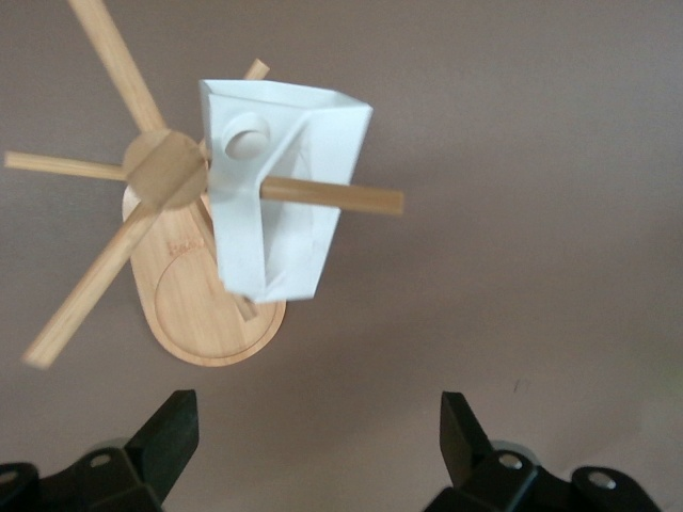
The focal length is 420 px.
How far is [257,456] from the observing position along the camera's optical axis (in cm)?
46.8

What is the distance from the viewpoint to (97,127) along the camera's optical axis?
36.7cm

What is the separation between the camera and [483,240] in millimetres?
521

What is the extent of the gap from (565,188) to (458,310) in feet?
0.728

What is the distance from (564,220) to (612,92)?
0.600ft

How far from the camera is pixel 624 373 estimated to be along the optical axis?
0.648 metres

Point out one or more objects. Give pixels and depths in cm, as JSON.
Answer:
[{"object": "cup", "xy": [283, 229], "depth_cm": 17.9}]

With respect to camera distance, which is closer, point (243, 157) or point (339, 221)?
point (243, 157)

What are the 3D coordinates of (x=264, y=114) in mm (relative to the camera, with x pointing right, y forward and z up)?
(-30, 153, 54)

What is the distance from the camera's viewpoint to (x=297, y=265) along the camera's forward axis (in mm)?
193

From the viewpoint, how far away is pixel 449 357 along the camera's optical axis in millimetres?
533

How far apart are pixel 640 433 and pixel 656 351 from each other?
0.469 feet

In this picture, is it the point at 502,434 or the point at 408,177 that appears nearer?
the point at 408,177

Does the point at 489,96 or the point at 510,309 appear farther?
the point at 510,309

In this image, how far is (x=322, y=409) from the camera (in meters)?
0.485

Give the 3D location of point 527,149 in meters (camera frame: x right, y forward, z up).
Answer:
(0.232, 0.522, 0.140)

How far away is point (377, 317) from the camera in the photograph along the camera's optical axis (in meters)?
0.489

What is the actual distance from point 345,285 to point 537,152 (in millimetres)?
303
